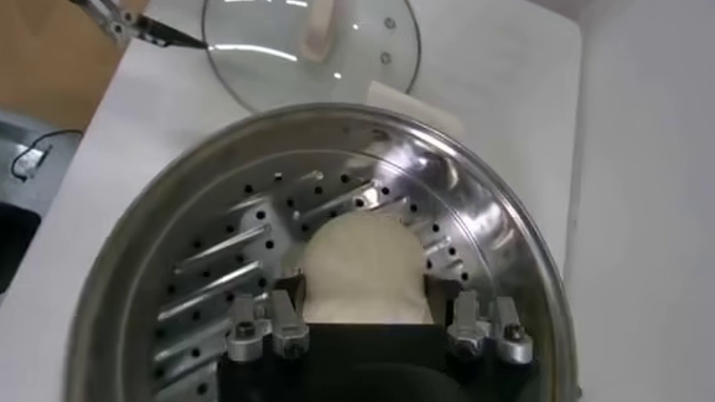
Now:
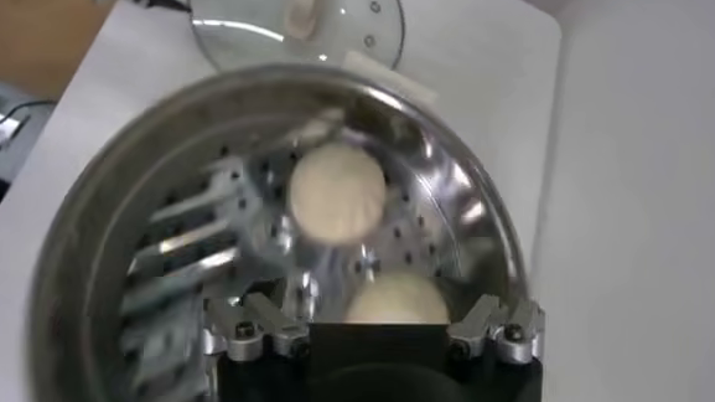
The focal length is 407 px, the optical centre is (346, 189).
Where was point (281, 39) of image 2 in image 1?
[295, 59]
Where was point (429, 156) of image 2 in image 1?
[458, 186]
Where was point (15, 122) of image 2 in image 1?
[39, 152]
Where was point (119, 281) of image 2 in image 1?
[151, 331]
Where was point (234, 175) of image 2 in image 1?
[260, 214]
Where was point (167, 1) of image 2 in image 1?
[184, 40]
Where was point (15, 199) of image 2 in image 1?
[46, 237]
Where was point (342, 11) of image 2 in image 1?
[355, 27]
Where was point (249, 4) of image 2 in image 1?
[263, 29]
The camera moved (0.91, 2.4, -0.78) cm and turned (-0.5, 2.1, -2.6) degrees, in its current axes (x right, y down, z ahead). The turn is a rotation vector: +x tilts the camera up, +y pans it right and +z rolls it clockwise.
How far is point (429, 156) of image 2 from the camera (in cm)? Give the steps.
In image 1: (458, 186)
Lens distortion: small
Without the rotation = (458, 186) rotated by (0.5, -2.1, 2.6) degrees = (442, 187)
Shift in y = 187 - 156 = 31 px
Pixels from centre = 187 - 189 = -2 px
Depth = (focal length * move down - pixels from centre * move ahead) / shift = (407 * 2.4 - (-2) * (-0.78)) / 31 = (976.8 - 1.56) / 31 = 975.24 / 31 = 31.5 cm
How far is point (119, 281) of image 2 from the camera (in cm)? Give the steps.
In image 1: (151, 331)
Lens distortion: small
Without the rotation = (151, 331) rotated by (0.5, -2.1, 2.6) degrees = (127, 320)
Shift in y = 320 - 281 = 39 px
Pixels from centre = 320 - 189 = 131 px
Depth = (focal length * move down - pixels from centre * move ahead) / shift = (407 * 2.4 - 131 * (-0.78)) / 39 = (976.8 - (-102.18)) / 39 = 1078.98 / 39 = 27.7 cm
